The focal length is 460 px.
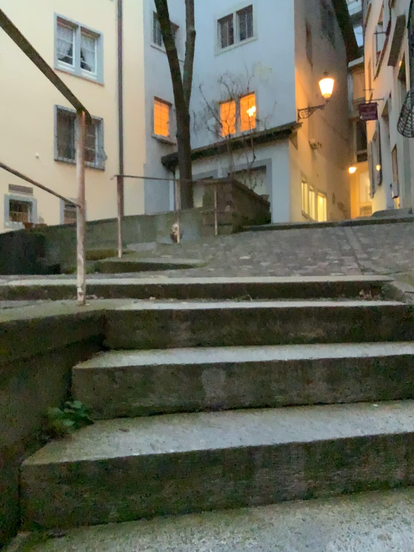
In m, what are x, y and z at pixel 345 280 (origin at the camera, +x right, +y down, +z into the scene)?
(0.82, 0.06, 2.71)

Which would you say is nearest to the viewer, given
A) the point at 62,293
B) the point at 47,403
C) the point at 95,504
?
the point at 95,504

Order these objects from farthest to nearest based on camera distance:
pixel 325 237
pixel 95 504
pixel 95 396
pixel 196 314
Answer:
pixel 325 237 → pixel 196 314 → pixel 95 396 → pixel 95 504

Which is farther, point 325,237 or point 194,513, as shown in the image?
point 325,237

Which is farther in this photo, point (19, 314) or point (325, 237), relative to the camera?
point (325, 237)

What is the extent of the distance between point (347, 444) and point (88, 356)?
91cm

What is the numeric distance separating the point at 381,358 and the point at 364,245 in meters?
2.36

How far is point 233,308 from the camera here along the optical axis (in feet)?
6.50

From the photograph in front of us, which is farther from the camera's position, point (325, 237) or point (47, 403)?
point (325, 237)

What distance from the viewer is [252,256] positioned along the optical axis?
12.8 feet

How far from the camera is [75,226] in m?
1.99

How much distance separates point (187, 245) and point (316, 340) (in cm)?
281

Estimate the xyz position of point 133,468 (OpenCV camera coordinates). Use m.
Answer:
(-0.19, 0.53, 1.23)

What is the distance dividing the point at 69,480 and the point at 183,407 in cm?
49

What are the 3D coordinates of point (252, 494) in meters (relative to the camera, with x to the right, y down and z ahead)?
(0.13, 0.63, 1.30)

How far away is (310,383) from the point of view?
5.56 ft

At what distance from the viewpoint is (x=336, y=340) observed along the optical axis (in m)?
1.97

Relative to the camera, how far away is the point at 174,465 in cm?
125

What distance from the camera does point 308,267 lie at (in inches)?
127

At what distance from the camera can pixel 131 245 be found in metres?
4.61

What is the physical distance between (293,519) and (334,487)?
0.21 metres

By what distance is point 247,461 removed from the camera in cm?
130

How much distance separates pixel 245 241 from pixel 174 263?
3.22 ft
